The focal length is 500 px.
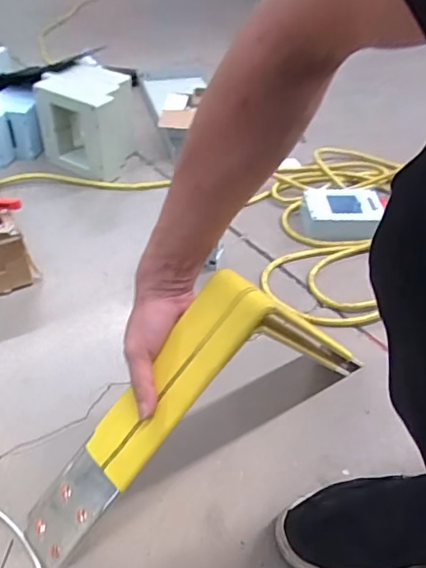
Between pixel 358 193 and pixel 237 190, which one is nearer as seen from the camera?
pixel 237 190

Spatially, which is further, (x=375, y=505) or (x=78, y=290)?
(x=78, y=290)

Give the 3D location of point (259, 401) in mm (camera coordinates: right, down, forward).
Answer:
(58, 154, 631)

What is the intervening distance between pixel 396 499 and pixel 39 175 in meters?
0.911

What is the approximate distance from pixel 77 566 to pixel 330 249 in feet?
2.124

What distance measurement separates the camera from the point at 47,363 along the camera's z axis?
2.142ft

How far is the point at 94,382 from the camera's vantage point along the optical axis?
63.3 centimetres

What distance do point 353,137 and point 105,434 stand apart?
3.718 feet

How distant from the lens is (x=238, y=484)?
52.5 cm

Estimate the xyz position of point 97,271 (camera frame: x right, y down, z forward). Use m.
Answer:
(-0.196, -0.016, 0.829)

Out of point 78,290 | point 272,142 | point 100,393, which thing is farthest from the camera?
point 78,290

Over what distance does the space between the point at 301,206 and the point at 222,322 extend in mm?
637

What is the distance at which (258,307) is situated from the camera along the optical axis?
0.405 m

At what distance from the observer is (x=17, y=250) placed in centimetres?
74.3

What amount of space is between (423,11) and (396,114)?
3.834 ft

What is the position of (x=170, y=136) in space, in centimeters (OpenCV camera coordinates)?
(-10.3, -31.0, 116.1)

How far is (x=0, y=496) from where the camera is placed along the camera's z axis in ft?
1.593

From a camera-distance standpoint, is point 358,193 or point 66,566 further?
point 358,193

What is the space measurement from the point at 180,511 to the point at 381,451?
24.1cm

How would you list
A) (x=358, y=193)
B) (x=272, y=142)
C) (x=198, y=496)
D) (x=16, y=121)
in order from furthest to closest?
1. (x=16, y=121)
2. (x=358, y=193)
3. (x=198, y=496)
4. (x=272, y=142)

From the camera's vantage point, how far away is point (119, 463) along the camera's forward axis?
0.408 meters

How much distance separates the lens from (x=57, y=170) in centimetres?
108.2

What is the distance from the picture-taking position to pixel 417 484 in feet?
1.569
